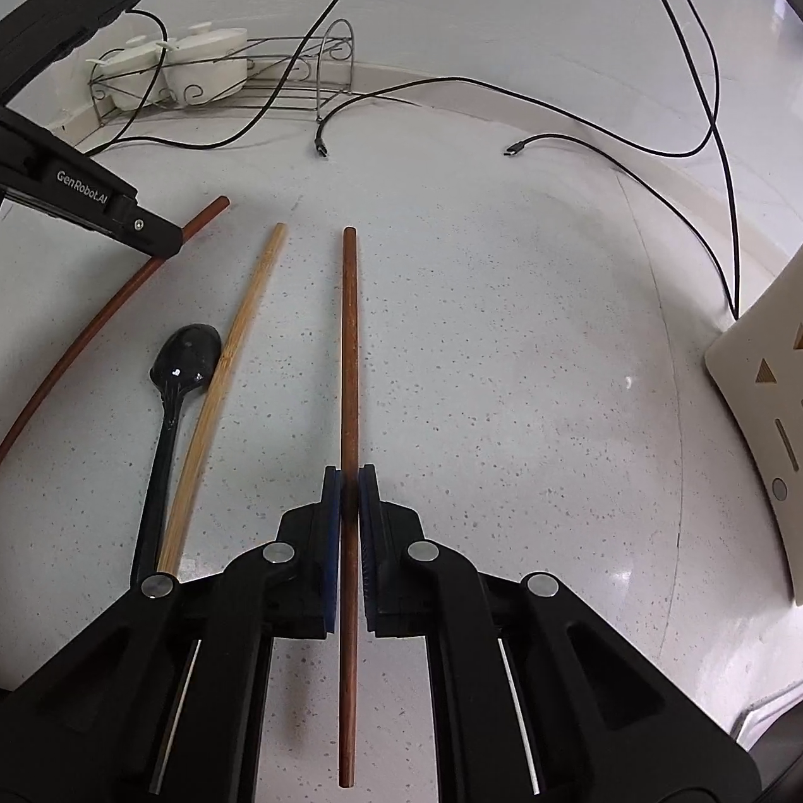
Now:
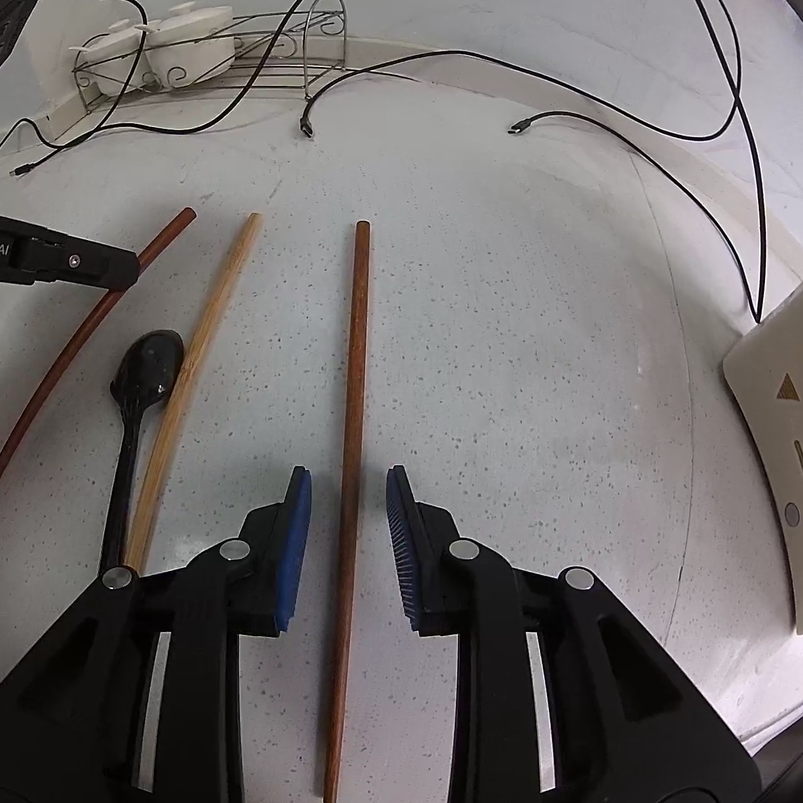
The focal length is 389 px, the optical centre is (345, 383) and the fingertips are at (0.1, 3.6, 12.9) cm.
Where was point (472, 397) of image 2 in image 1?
[483, 383]
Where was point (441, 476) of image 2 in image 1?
[461, 450]
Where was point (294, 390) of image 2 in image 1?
[327, 377]
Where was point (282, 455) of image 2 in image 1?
[318, 434]
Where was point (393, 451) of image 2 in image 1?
[417, 429]
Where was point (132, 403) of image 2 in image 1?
[173, 387]
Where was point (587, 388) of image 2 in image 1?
[583, 377]
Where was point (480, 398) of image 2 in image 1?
[490, 384]
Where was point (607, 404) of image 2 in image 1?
[600, 390]
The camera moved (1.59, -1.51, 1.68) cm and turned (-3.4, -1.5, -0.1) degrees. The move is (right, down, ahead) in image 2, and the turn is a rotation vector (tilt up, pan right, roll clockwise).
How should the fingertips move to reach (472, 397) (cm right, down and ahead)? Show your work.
Same point in image 1: (483, 383)
Lens distortion: small
Corrected for the turn = (483, 383) rotated by (3.4, 1.5, 0.1) degrees = (495, 360)
Shift in y = 360 - 397 = -37 px
Pixels from centre = 360 - 383 = -23 px
Depth = (focal length × move down - pixels from centre × move ahead) / shift = (389 × (-1.51) - (-23) × 1.68) / (-37) = (-587.39 - (-38.64)) / (-37) = -548.75 / (-37) = 14.8 cm
Right of the camera ≈ 5.0 cm
Down from the camera ≈ 0.6 cm
From the fingertips = (right, down, depth) - fingertips = (5.0, 0.6, 14.8) - (0.1, 3.6, 12.9) = (4.9, -3.0, 1.9) cm
Is that point where the fingertips would close? no
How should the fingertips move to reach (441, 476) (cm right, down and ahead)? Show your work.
Same point in image 1: (461, 450)
Lens distortion: small
Corrected for the turn = (461, 450) rotated by (3.4, 1.5, 0.1) degrees = (471, 427)
Shift in y = 427 - 476 = -49 px
Pixels from centre = 427 - 383 = 44 px
Depth = (focal length × move down - pixels from centre × move ahead) / shift = (389 × (-1.51) - 44 × 1.68) / (-49) = (-587.39 - 73.92) / (-49) = -661.31 / (-49) = 13.5 cm
Right of the camera ≈ 3.5 cm
Down from the camera ≈ 3.4 cm
From the fingertips = (right, down, depth) - fingertips = (3.5, 3.4, 13.5) - (0.1, 3.6, 12.9) = (3.4, -0.2, 0.6) cm
Is that point where the fingertips would close? maybe
